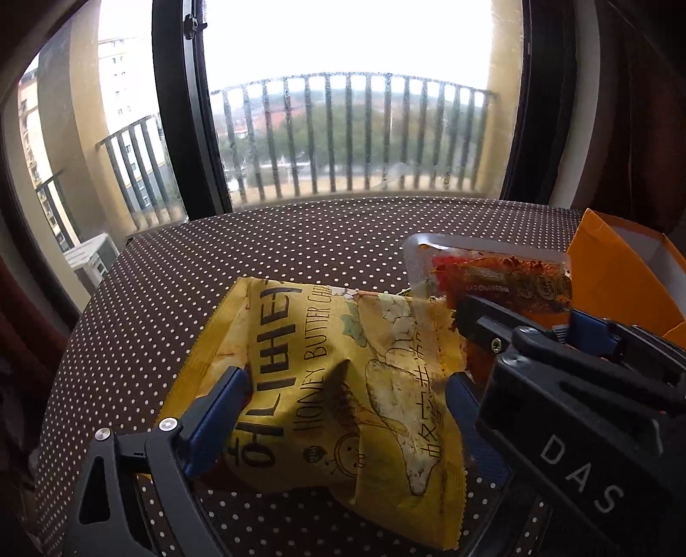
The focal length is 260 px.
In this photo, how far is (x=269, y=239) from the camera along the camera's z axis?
1.011 feet

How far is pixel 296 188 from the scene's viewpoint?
0.523 metres

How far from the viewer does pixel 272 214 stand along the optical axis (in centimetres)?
35.5

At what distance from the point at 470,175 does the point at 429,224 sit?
0.353 metres

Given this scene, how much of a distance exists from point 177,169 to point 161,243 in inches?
5.97

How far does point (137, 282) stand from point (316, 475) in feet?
1.063

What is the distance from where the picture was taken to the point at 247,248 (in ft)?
0.977

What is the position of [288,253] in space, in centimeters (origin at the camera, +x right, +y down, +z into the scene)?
(-6.5, -4.8, 28.8)

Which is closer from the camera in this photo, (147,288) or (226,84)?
(147,288)

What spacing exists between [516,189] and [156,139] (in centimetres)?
201.1

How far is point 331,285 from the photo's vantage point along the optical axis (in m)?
0.252

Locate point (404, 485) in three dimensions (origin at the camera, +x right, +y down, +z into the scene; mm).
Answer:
(21, 69, 77)

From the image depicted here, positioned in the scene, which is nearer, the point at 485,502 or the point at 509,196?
the point at 485,502

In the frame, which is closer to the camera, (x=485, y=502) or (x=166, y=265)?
(x=485, y=502)

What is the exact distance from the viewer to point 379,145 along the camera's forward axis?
0.477 m

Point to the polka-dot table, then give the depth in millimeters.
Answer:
(300, 240), 306 millimeters

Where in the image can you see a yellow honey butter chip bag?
(300, 386)

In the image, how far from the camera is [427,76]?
36.1 cm

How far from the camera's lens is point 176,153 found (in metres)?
0.336

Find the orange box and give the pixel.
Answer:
(622, 274)
